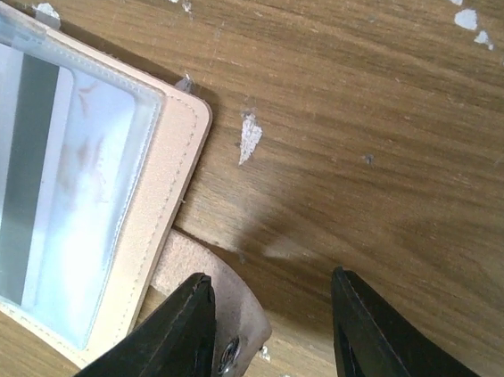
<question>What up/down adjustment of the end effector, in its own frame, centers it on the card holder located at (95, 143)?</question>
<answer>Up: 3.3 cm</answer>
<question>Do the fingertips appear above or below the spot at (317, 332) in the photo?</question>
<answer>Above</answer>
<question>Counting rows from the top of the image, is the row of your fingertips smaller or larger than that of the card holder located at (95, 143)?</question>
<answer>Larger</answer>
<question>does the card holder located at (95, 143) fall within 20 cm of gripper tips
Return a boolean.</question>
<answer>True</answer>
